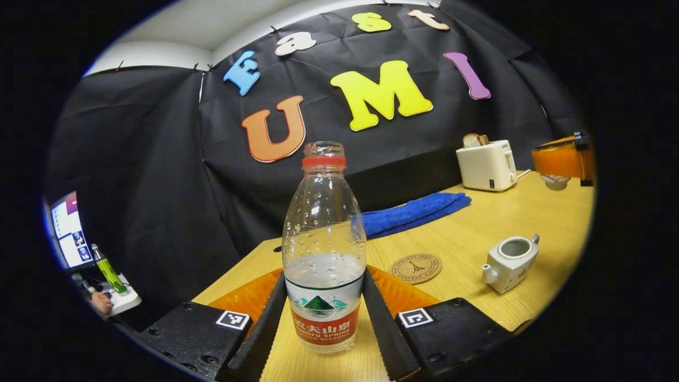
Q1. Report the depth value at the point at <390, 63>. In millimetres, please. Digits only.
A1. 547

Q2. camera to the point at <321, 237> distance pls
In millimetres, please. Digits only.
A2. 95

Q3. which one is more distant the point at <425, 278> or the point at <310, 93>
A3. point at <310, 93>

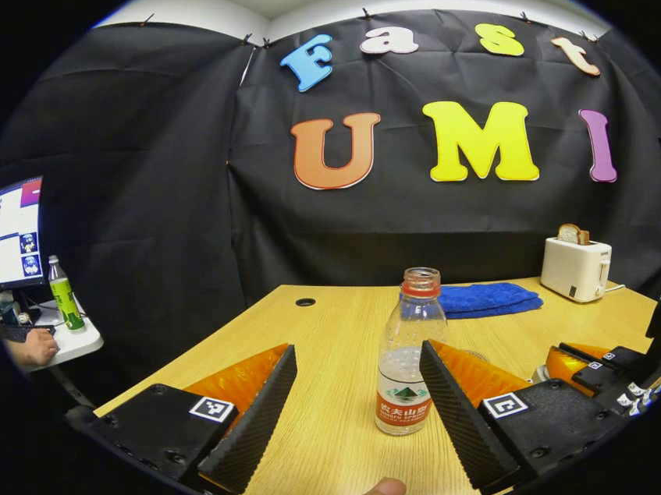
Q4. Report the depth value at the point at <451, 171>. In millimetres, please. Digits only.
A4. 575

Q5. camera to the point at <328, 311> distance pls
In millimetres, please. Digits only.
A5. 536

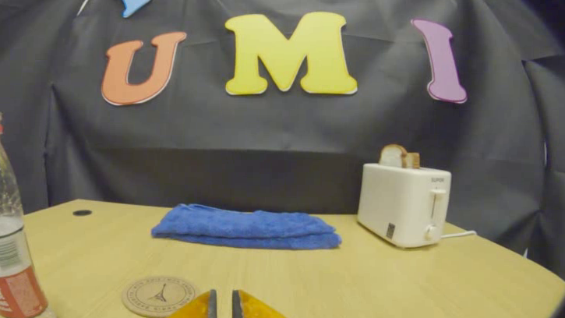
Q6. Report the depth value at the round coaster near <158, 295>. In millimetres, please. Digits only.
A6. 217

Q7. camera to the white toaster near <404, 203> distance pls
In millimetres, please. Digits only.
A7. 425

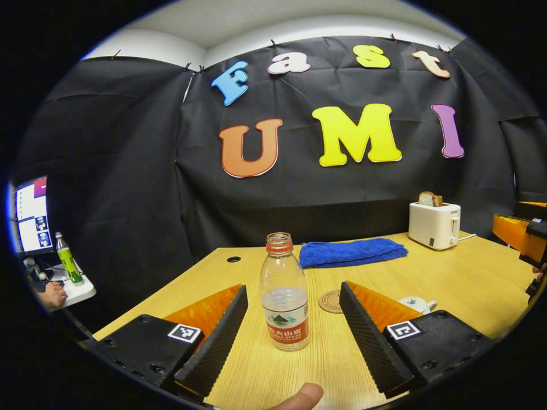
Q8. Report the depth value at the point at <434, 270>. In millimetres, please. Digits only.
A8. 289

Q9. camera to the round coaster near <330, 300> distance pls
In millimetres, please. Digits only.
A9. 291

